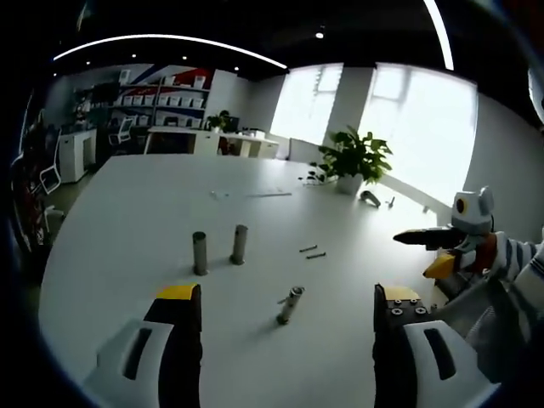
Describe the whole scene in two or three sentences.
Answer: A large white table holds several upright metal cylinders, some small screw-like pieces and a leafy potted plant. Two gripper fingers with yellow parts reach in from the bottom, and another gripper-like device is at the right. Behind the table are bright windows, desks and shelves in an office-like room.
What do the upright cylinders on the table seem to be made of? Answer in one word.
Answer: Metal
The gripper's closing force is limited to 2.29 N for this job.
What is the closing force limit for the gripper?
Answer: 2.29 N
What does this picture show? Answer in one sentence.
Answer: A wide-angle view over a white table in an office, with small metal parts on it and gripper fingers in the foreground.
Is point (x=207, y=280) farther from the camera than point (x=216, y=110), or is it the other way around? Tell me briefly.
Answer: Point (x=216, y=110) is farther.
Under 1 metre from the camera, point (x=149, y=139)? Return a boolean.
Answer: false
Give the depth of the potted plant at pixel (x=354, y=156) relative to the camera. Use m. Tell me briefly.
Answer: Roughly 0.85 metres from the viewpoint.
